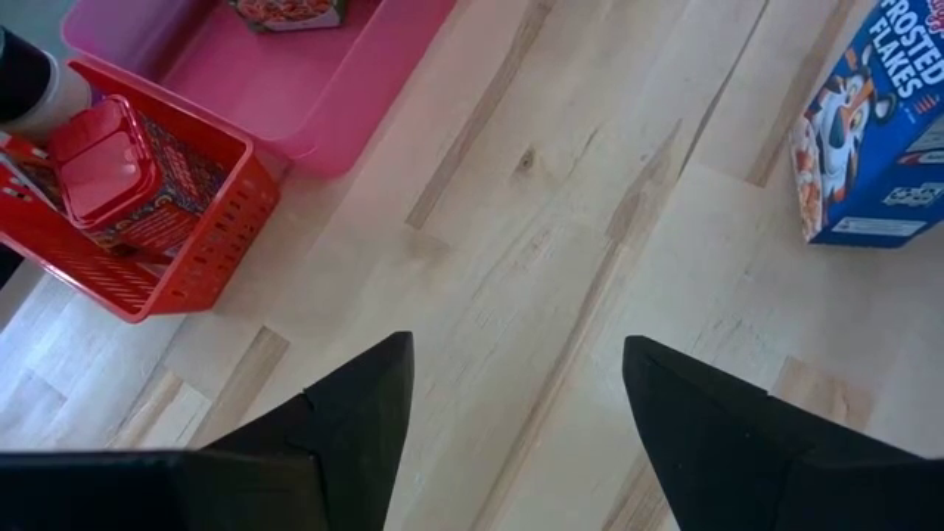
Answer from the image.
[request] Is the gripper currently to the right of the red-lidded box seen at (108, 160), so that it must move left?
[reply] Yes
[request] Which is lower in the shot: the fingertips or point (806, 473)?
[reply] Point (806, 473)
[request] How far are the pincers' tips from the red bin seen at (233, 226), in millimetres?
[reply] 228 millimetres
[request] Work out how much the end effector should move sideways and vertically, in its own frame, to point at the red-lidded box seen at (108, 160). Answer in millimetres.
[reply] Left: 192 millimetres, up: 27 millimetres
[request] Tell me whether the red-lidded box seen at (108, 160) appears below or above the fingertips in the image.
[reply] Above
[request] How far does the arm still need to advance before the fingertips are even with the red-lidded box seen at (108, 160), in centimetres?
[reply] 14.0 centimetres
